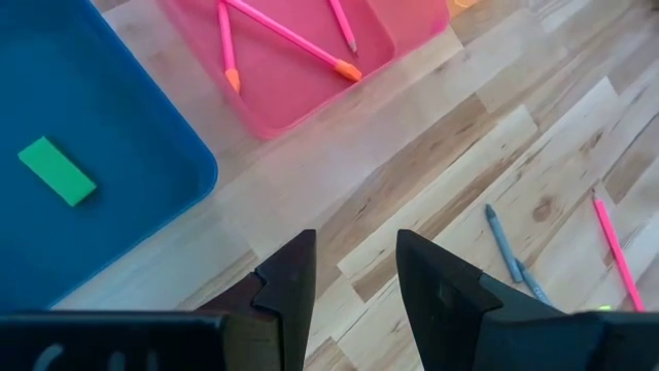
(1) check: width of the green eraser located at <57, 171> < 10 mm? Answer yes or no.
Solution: no
